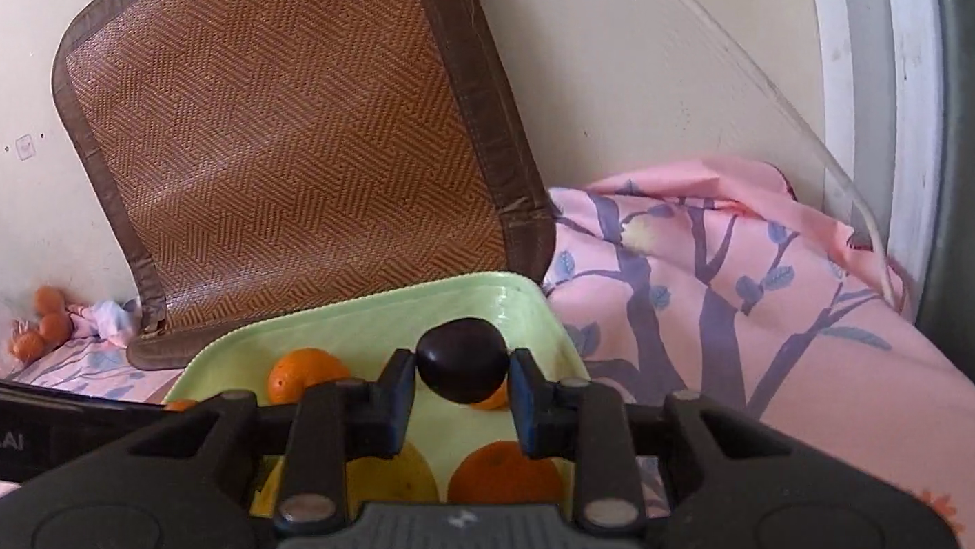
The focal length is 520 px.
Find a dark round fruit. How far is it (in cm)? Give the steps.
Pixel: (462, 361)
Endpoints: (447, 322), (479, 402)
Span in pixels = √((479 - 447)² + (402 - 322)²) = 86 px
True span ≈ 2.5 cm
Distance from the camera = focal length × true span / span in pixels = 520 × 2.5 / 86 = 15.1 cm
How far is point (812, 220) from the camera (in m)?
0.292
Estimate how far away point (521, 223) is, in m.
0.363
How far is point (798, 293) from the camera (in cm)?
24.8
